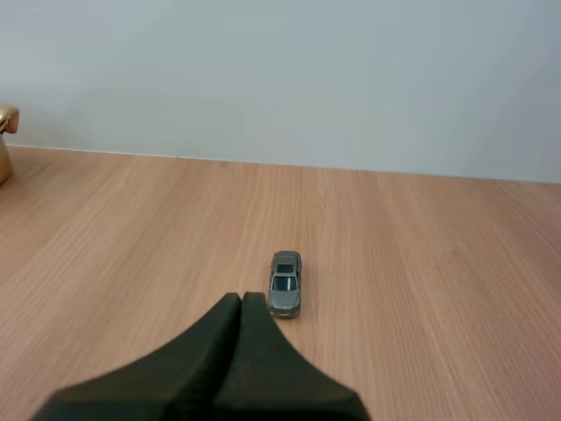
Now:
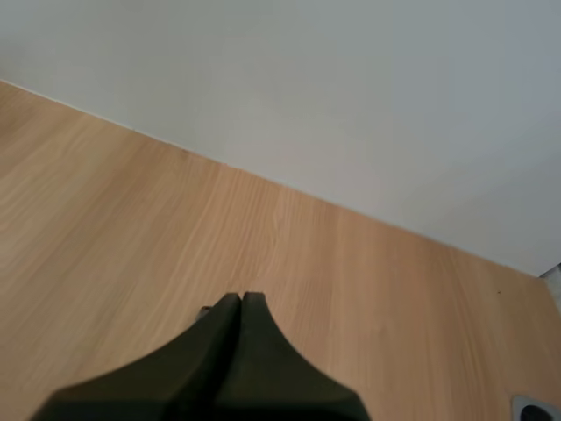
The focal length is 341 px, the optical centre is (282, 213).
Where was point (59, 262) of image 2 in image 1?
[142, 251]
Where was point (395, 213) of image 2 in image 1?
[429, 160]
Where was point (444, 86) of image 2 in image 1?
[428, 19]
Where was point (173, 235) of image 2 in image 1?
[232, 216]
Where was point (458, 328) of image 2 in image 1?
[533, 236]
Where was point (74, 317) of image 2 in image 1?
[165, 284]
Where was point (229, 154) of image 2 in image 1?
[262, 152]
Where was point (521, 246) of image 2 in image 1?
out of view
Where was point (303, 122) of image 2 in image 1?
[318, 97]
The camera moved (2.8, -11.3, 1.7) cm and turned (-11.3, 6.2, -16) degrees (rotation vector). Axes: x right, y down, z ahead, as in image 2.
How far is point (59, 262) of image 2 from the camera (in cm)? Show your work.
In image 1: (142, 251)
Lens distortion: small
Without the rotation = (142, 251) rotated by (11.3, -6.2, 16) degrees = (100, 137)
Shift in y = 137 - 262 = -125 px
Pixels from centre = 137 - 213 = -76 px
Depth = (focal length * move down - pixels from centre * move ahead) / shift = (341 * (-11.3) - (-76) * 1.7) / (-125) = (-3853.3 - (-129.2)) / (-125) = -3724.1 / (-125) = 29.8 cm
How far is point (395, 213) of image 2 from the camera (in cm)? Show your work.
In image 1: (429, 160)
Lens distortion: small
Without the rotation = (429, 160) rotated by (11.3, -6.2, 16) degrees = (410, 131)
Shift in y = 131 - 213 = -82 px
Pixels from centre = 131 - 213 = -82 px
Depth = (focal length * move down - pixels from centre * move ahead) / shift = (341 * (-11.3) - (-82) * 1.7) / (-82) = (-3853.3 - (-139.4)) / (-82) = -3713.9 / (-82) = 45.3 cm
